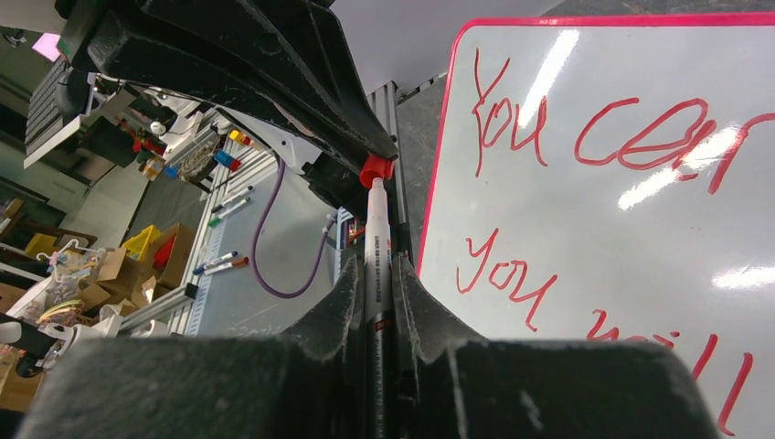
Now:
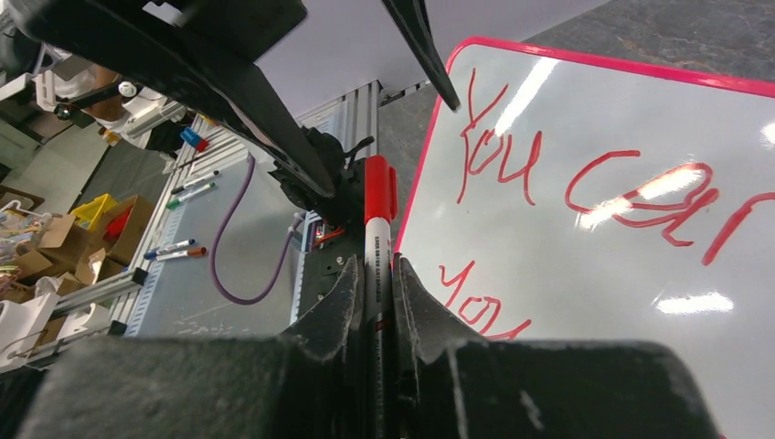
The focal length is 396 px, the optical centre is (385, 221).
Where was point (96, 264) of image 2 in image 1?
[148, 292]
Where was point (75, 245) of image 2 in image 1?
[128, 276]
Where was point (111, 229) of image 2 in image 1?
[159, 257]
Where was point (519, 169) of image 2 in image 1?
[529, 134]
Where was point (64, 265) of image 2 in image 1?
[121, 295]
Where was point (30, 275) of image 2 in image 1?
[92, 307]
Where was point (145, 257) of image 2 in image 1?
[194, 273]
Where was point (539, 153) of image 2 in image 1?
[546, 116]
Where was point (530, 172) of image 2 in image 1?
[539, 135]
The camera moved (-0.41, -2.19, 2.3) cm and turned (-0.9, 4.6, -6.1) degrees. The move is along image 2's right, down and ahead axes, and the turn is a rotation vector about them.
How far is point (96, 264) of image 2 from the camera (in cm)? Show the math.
Same point in image 1: (148, 292)
Lens distortion: small
Without the rotation = (148, 292) rotated by (0.9, -4.6, 6.1) degrees = (97, 261)
Disparity in y = 261 - 264 = -3 px, too small to triangulate
Estimated depth ≈ 231.7 cm
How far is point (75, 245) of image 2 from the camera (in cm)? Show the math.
Same point in image 1: (128, 276)
Lens distortion: small
Without the rotation = (128, 276) rotated by (0.9, -4.6, 6.1) degrees = (76, 242)
Disparity in y = 242 - 245 = -3 px, too small to triangulate
Estimated depth ≈ 244.8 cm
